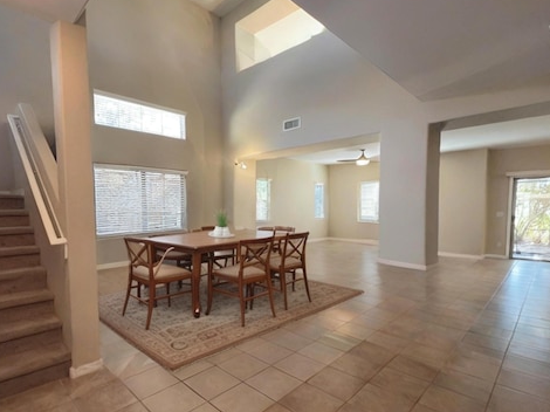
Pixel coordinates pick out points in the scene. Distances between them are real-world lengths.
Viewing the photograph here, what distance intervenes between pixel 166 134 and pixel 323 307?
16.3 ft

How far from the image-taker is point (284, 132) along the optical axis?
6419 mm

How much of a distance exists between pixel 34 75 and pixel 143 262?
388 centimetres

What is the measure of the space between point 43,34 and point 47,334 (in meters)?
4.88

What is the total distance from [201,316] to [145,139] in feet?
14.0

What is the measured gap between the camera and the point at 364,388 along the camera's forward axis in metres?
1.87

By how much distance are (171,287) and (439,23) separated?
4037 mm

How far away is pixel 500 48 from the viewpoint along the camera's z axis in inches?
127

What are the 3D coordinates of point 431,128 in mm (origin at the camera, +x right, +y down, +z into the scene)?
(2391, -1190, 5096)

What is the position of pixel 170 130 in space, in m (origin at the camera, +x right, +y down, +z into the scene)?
(-2.35, -1.64, 6.39)

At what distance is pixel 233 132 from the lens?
726 cm

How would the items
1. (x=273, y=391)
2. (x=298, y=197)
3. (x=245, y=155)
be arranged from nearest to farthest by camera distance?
1. (x=273, y=391)
2. (x=245, y=155)
3. (x=298, y=197)

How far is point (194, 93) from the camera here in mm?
6901

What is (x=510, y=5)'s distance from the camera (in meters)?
2.57

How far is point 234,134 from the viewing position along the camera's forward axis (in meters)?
7.23

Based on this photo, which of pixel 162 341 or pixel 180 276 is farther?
pixel 180 276

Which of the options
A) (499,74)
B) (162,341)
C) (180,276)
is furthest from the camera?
(499,74)

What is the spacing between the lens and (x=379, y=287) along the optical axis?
419cm

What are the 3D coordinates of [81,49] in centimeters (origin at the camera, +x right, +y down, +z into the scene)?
(-130, -104, 190)

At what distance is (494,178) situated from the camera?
24.9ft

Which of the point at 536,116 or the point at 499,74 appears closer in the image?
the point at 499,74

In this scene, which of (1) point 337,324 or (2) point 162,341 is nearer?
(2) point 162,341

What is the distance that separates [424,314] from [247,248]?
197 cm
